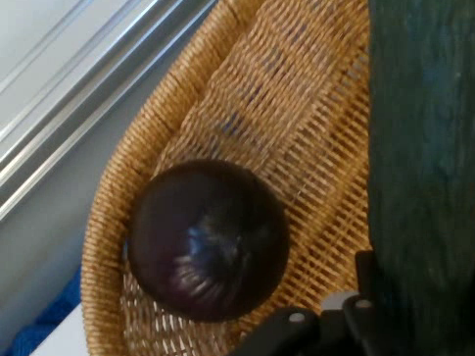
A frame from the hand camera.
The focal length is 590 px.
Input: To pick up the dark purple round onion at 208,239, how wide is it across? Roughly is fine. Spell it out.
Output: Three inches
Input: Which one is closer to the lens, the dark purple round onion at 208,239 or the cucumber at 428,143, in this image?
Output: The cucumber
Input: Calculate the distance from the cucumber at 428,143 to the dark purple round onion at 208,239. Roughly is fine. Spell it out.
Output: Six inches
